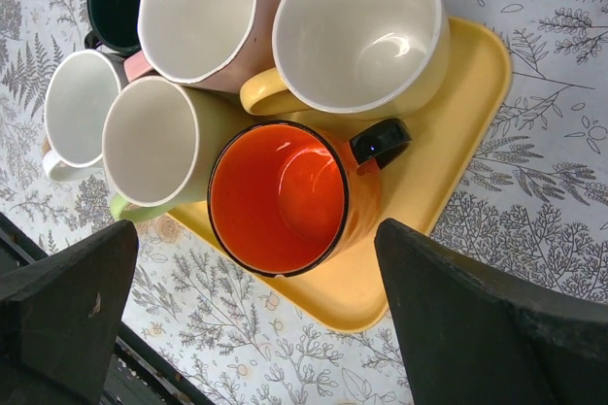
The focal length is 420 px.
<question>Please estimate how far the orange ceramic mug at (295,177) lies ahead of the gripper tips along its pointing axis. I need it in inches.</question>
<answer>4.6</answer>
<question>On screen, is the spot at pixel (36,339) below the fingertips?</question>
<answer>yes</answer>
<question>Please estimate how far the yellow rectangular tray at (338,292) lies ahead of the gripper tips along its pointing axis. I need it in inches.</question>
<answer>1.9</answer>
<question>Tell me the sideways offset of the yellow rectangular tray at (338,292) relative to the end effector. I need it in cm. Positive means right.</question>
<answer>5.9</answer>
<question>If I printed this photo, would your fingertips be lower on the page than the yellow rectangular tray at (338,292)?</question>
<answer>no</answer>
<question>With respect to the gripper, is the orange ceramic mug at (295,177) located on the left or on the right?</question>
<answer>right</answer>
